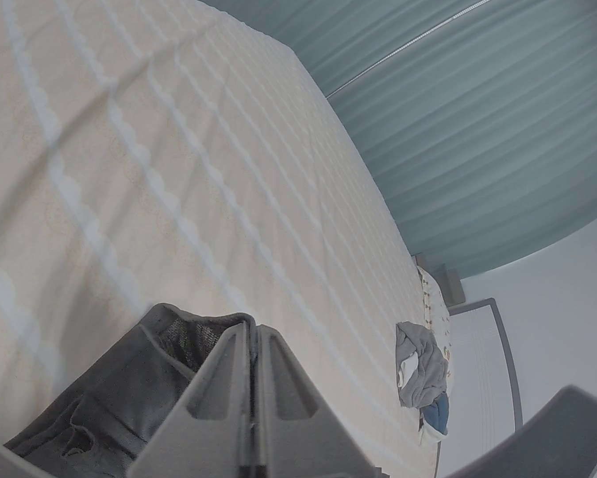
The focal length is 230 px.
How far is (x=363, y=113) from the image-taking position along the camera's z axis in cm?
130.8

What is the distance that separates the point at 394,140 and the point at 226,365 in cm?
157.5

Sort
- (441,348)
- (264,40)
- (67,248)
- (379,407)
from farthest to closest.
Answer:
(441,348) > (264,40) > (379,407) > (67,248)

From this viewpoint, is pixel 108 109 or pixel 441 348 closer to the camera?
pixel 108 109

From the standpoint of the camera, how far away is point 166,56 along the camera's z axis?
232mm

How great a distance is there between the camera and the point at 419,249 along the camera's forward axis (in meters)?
1.75

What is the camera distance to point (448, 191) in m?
1.43

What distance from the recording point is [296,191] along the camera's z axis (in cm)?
40.6

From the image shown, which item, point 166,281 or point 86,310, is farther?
point 166,281

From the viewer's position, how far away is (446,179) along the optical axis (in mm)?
1393

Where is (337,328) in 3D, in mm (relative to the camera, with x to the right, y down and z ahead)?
(67, 147, 378)

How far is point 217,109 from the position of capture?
0.964 ft

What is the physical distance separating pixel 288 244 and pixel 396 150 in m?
1.35

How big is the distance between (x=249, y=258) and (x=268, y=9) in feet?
5.68

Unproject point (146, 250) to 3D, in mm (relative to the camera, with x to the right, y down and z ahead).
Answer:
(-122, 12, 161)

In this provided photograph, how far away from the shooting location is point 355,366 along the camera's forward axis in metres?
0.40

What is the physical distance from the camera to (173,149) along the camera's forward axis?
0.21 m

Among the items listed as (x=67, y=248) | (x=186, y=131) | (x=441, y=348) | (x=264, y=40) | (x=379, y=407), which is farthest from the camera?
(x=441, y=348)

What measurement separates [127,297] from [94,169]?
0.11 m

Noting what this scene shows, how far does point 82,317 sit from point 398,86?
1615mm

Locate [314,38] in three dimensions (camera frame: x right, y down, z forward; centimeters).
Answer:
(16.3, -122.4, 112.4)

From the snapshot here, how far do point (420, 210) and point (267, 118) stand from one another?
4.831ft
